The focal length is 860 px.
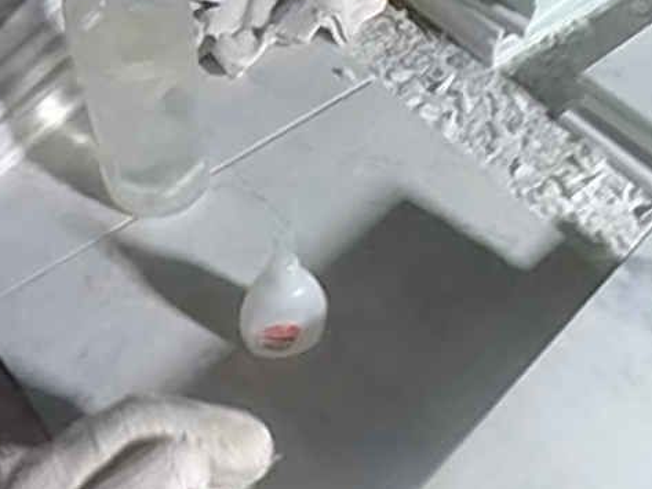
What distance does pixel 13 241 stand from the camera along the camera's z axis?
0.511 meters

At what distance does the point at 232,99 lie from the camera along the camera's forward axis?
0.580 metres

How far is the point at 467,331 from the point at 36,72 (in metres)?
0.309

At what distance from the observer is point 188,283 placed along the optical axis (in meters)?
0.499

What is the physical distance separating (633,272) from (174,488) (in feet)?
0.725

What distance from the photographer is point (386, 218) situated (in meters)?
0.531

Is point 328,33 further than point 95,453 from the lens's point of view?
Yes

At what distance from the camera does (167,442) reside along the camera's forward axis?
0.302 metres

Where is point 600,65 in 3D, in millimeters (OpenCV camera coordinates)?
(185, -121, 576)

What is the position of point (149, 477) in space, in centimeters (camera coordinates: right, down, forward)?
(-6.0, 7.9, 29.4)

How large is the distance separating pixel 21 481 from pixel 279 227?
0.255 meters

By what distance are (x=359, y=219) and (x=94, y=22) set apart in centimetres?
19.6

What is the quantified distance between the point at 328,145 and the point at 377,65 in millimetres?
89

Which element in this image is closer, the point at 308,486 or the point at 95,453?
the point at 95,453

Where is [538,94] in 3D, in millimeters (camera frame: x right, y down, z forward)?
(152, -108, 614)

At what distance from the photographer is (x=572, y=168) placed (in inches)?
22.53

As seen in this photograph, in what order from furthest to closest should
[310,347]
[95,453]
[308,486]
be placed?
[310,347] > [308,486] > [95,453]

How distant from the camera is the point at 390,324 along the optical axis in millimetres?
484

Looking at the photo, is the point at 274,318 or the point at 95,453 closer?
the point at 95,453

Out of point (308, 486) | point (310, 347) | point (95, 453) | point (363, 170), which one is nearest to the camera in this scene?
point (95, 453)

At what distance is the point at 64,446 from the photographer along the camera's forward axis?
306 mm

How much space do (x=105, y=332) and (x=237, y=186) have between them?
125 mm

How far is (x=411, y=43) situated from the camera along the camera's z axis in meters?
0.636
